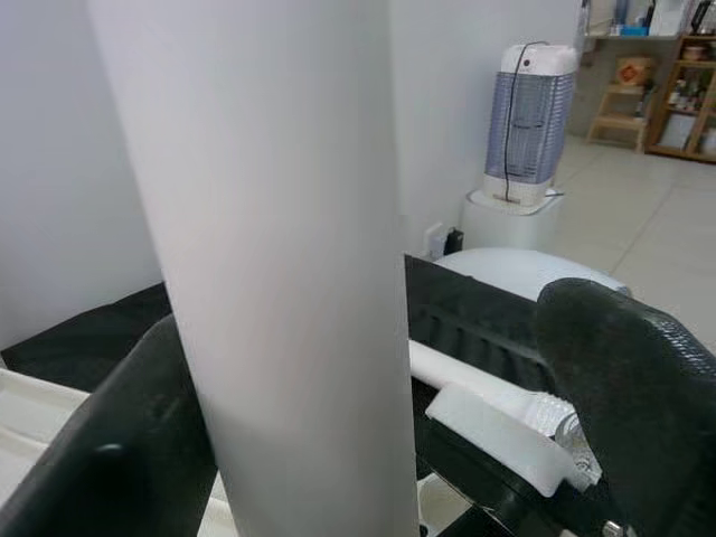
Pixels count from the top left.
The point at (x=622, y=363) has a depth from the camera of seven centimetres.
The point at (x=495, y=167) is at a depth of one hundred twenty-eight centimetres.
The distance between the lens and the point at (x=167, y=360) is seven centimetres.
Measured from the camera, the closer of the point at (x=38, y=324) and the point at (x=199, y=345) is the point at (x=199, y=345).
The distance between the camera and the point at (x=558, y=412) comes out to thirty-eight centimetres.
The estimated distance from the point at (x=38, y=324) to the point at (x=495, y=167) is one hundred twelve centimetres.
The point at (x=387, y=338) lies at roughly seven centimetres from the camera.
